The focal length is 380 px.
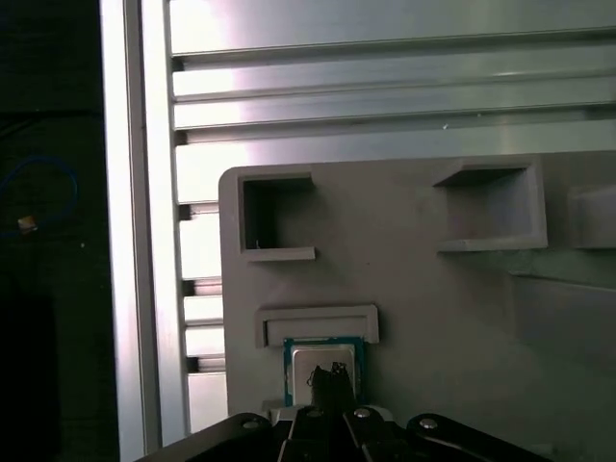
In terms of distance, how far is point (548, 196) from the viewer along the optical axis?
19.1 centimetres

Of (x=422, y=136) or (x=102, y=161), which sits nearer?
(x=422, y=136)

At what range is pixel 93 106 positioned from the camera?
3.496 ft

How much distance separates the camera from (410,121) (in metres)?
0.202

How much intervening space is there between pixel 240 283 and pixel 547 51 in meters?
0.203

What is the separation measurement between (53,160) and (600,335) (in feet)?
4.178

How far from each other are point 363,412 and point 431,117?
0.502 ft

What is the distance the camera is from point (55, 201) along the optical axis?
1.064 meters

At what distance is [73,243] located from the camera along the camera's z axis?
1058 mm

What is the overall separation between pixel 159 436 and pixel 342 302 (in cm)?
12.0

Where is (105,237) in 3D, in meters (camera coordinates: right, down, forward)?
(-0.567, 0.004, 1.056)

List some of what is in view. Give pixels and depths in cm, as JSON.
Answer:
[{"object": "cpu", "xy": [300, 359], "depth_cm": 17.5}]

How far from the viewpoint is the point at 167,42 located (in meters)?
0.203

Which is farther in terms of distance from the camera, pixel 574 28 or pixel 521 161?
pixel 574 28

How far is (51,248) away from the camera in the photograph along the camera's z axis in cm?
105.8

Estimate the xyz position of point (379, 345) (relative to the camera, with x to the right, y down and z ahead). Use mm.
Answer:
(36, 55, 190)

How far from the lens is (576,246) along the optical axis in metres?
0.188

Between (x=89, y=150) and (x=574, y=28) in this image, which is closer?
(x=574, y=28)
